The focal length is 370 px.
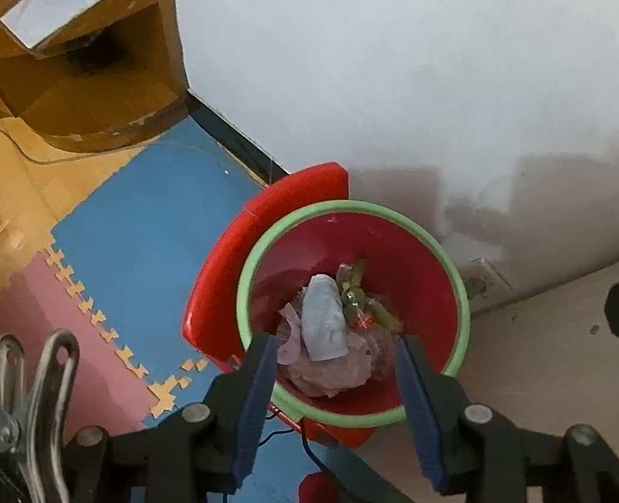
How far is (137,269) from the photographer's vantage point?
84.1 cm

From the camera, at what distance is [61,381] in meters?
0.07

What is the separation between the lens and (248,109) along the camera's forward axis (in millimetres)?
753

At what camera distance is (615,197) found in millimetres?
304

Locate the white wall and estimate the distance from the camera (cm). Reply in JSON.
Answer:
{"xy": [468, 22], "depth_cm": 29.8}

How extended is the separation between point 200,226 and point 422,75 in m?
0.66

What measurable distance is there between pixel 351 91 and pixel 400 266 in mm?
265

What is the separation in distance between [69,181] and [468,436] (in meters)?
1.12

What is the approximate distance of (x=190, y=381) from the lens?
78.2cm

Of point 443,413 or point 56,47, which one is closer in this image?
point 443,413

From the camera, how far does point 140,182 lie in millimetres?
908

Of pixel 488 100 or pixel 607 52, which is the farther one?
pixel 488 100

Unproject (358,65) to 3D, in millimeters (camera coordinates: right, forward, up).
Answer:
(64, 454, 255)

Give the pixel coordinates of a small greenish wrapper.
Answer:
(358, 302)

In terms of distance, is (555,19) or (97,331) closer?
(555,19)

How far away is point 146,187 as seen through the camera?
2.973 feet

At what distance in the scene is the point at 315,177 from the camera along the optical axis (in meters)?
0.43

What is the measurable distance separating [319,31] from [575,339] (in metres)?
0.52

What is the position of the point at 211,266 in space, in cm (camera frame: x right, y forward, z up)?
(-10.3, 37.4, -1.6)
